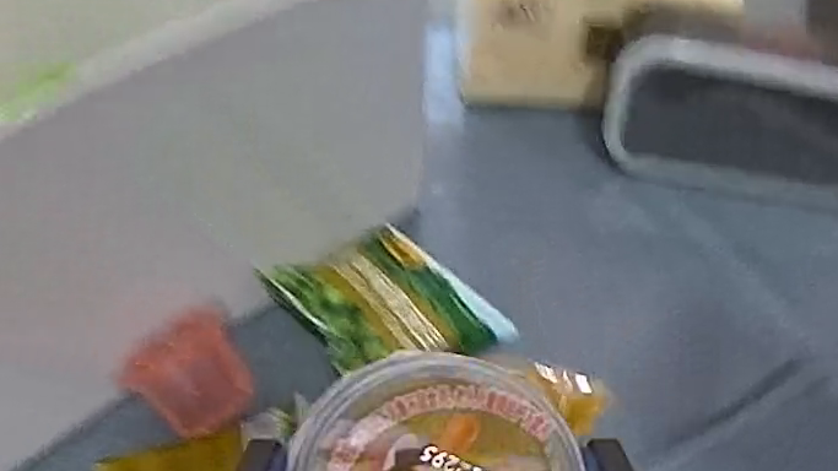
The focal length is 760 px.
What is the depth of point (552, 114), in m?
0.376
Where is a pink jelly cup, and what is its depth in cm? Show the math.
Position in the image: (190, 385)
Edge pixels: (160, 326), (212, 431)
Size in the image = sqrt((212 - 160)^2 + (431 - 326)^2) = 117 px
Physical size: about 3.8 cm
Distance from the camera = focal length * physical size / size in the image = 760 * 3.8 / 117 = 24.7 cm
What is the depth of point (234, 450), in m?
0.220
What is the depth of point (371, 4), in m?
0.234
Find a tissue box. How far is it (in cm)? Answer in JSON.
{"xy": [589, 4], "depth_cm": 33.7}
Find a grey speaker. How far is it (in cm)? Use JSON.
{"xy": [749, 125], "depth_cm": 31.8}
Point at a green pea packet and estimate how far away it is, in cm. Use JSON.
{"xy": [383, 299], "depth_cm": 26.0}
